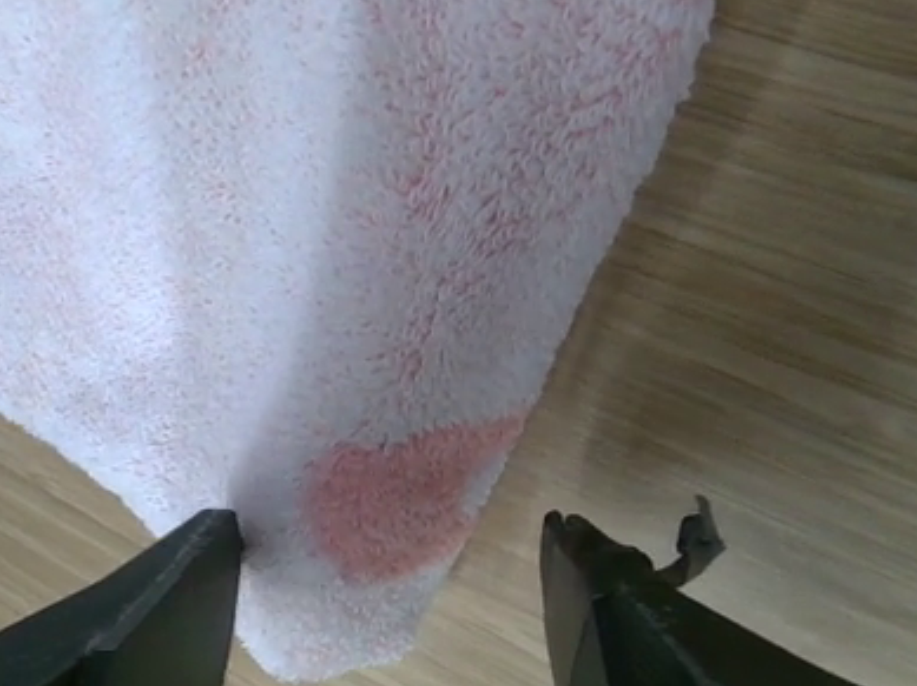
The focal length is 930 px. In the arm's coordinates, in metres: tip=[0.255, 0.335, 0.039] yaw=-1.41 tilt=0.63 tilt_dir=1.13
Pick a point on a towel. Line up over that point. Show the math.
Towel: pixel (236, 166)
Going straight down, the gripper lands at: (387, 534)
Error right in the image ≈ -0.025 m
Error up in the image ≈ 0.057 m
Image right, in the arm's axes = (cos(yaw), sin(yaw)) = (cos(-1.41), sin(-1.41)) = (0.160, -0.987)
Image up, in the arm's axes = (-sin(yaw), cos(yaw)) = (0.987, 0.160)
Move = error right * image right + error up * image up = -0.025 * (0.160, -0.987) + 0.057 * (0.987, 0.160) = (0.052, 0.034) m
Target = tip + move = (0.255, 0.335) + (0.052, 0.034) = (0.307, 0.369) m
Distance to move = sqrt(0.052^2 + 0.034^2) = 0.062 m
Lined up before moving (within 0.02 m)? 0.062 >= 0.02, so no
